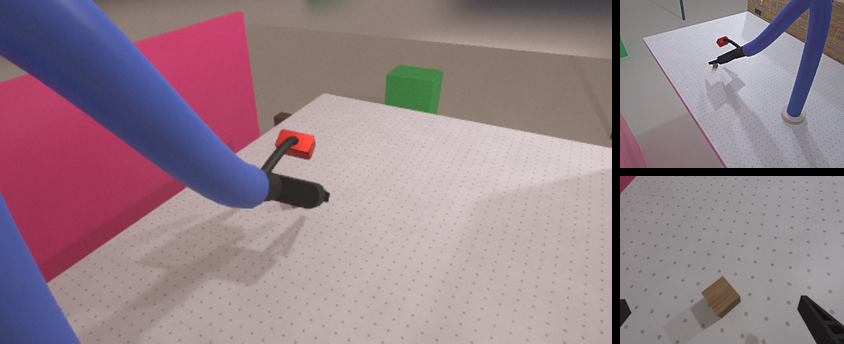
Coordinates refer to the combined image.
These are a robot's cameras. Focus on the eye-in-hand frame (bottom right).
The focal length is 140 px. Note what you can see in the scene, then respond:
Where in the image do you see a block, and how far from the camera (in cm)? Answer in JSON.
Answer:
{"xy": [721, 297], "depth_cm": 11.0}

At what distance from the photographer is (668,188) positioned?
8.90 inches

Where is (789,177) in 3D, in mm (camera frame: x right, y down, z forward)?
(90, -127, 209)

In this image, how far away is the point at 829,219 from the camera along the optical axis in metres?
0.165

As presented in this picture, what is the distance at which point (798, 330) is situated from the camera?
114 mm

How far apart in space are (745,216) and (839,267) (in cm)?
12.0

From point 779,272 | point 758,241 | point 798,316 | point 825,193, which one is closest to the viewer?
point 798,316

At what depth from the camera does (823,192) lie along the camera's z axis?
0.615 ft

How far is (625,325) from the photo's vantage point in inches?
5.09

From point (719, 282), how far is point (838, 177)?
0.769 ft

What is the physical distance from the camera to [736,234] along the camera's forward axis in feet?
0.550

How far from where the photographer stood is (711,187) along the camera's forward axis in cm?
21.7

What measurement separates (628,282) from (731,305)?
0.122 meters

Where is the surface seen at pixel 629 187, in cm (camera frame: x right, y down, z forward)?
(-18.0, -12.7, 23.8)

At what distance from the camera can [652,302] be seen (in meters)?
0.137

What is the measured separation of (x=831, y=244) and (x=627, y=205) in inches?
11.46

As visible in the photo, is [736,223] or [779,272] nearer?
[779,272]

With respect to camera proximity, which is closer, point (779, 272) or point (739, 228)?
point (779, 272)
